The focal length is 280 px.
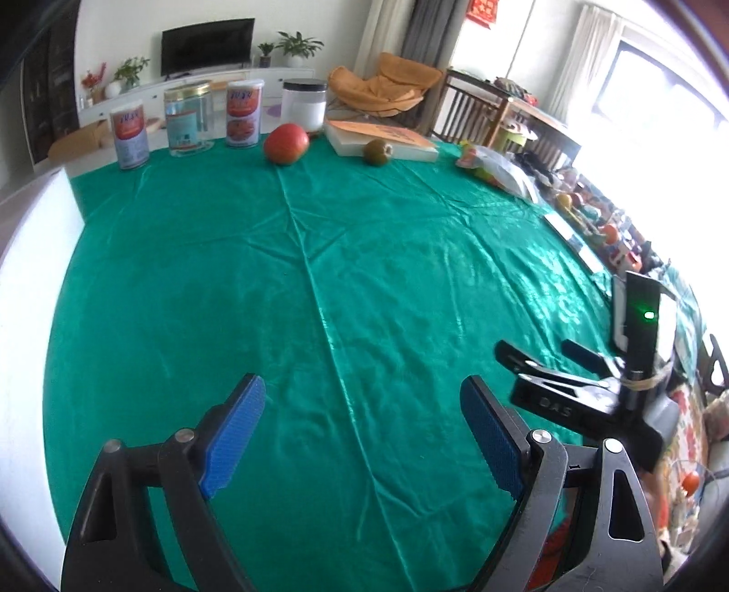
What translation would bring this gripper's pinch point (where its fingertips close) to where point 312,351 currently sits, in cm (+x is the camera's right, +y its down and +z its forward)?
(-3.8, 0.4, 8.5)

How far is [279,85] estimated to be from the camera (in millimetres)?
1962

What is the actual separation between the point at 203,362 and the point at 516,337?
29.9 centimetres

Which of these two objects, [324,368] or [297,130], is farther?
[297,130]

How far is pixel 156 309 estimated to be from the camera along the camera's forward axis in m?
0.203

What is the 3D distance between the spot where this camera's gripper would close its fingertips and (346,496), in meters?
0.097

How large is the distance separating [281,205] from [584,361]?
0.383 m

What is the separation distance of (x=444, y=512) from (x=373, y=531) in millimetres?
54

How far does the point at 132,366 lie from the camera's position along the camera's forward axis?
16.7 cm

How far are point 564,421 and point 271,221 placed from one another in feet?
1.079

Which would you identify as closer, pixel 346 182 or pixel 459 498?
pixel 459 498

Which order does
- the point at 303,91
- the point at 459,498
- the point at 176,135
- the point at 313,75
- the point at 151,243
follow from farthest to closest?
1. the point at 313,75
2. the point at 303,91
3. the point at 176,135
4. the point at 151,243
5. the point at 459,498

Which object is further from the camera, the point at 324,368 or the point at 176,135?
the point at 176,135

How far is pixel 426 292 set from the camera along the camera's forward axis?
28.0cm

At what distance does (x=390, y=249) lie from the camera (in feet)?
1.011

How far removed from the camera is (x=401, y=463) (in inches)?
6.85

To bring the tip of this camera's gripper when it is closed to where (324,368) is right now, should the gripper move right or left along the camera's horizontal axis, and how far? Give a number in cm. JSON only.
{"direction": "left", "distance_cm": 2.7}

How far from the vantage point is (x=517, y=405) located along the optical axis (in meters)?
0.151

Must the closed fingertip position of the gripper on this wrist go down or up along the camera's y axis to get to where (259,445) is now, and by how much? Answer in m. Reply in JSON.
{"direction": "down", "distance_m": 0.062}

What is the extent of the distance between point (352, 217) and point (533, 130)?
3.291 metres

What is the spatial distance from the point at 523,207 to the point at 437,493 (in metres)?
0.547

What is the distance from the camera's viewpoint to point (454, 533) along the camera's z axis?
5.62 inches

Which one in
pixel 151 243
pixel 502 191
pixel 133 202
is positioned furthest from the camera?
pixel 502 191

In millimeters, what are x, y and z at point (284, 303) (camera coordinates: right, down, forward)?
(-66, 2, 237)

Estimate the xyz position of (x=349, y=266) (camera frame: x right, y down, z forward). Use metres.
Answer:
(-0.011, -0.034, 0.279)

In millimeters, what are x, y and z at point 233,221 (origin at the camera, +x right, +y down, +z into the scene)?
(-145, -90, 288)

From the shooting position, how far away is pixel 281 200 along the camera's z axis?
0.328 metres
